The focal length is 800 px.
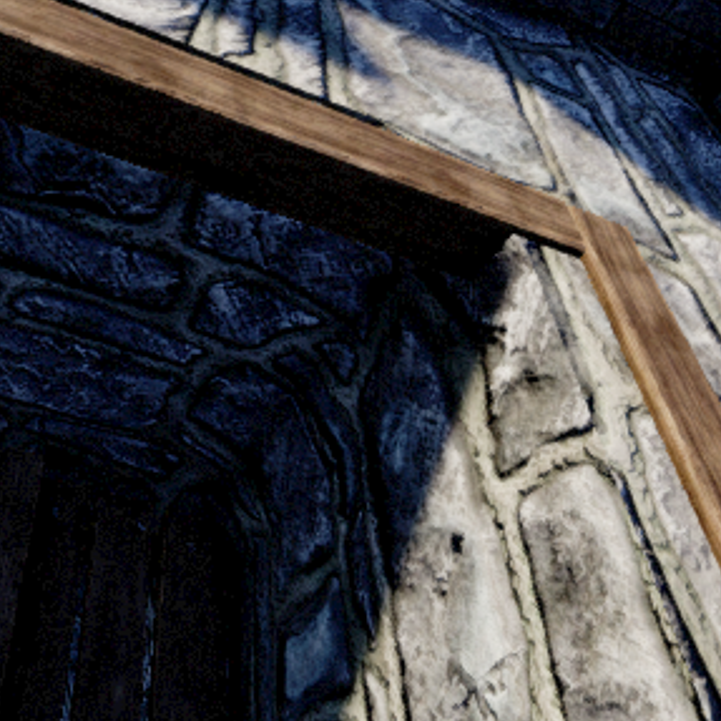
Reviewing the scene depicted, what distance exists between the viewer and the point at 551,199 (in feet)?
7.96

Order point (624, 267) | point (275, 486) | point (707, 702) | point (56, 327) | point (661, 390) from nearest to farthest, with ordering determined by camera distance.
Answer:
point (707, 702) < point (661, 390) < point (624, 267) < point (56, 327) < point (275, 486)

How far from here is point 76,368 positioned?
2.93 m

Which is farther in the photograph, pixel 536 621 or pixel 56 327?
pixel 56 327

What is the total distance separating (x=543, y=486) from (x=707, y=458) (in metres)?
0.34

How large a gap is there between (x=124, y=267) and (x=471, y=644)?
5.04 ft

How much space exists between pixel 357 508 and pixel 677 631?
3.90 ft

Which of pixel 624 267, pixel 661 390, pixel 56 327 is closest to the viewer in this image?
pixel 661 390

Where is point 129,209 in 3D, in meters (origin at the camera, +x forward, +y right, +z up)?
(2.41, -0.73, 0.47)

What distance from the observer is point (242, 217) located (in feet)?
8.18

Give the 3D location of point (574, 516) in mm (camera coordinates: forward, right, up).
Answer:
(1846, 426, -325)

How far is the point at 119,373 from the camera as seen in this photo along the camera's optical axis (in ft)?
9.78

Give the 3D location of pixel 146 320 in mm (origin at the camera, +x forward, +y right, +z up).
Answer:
(2785, -776, 145)

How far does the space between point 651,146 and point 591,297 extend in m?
1.30

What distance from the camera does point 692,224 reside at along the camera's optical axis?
2.93m

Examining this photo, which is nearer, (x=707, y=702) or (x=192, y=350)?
(x=707, y=702)

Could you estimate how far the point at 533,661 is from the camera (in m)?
1.83

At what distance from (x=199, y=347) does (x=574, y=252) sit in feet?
4.35

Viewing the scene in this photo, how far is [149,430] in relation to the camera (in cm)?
327

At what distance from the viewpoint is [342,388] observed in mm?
2799

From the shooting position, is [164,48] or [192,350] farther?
[192,350]

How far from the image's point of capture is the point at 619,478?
1.79 m

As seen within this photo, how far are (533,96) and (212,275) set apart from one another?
1332 millimetres
